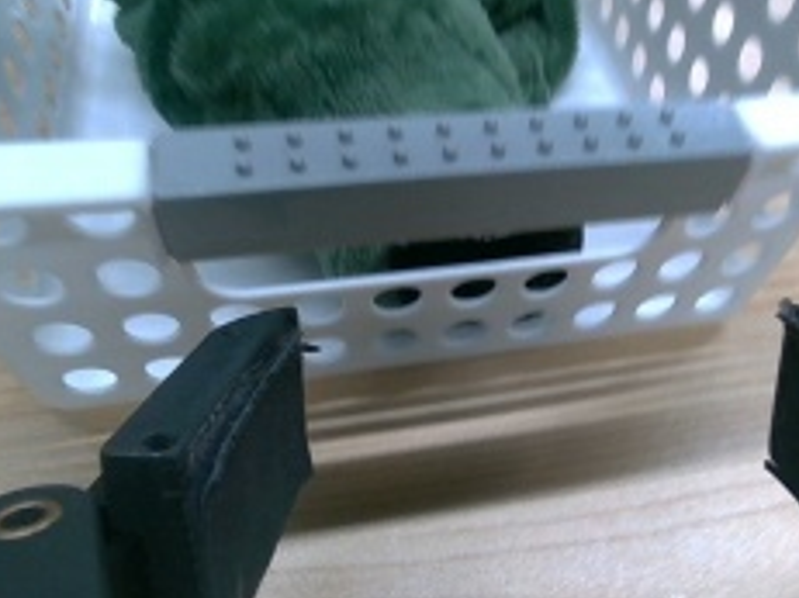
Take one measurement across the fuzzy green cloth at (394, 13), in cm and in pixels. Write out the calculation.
True size ~ 12.1 cm
Endpoints: (119, 13), (575, 13)
Size in pixels = 575 - 119 = 456 px
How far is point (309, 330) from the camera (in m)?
0.143
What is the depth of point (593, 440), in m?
0.160
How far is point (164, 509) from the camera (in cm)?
6.7
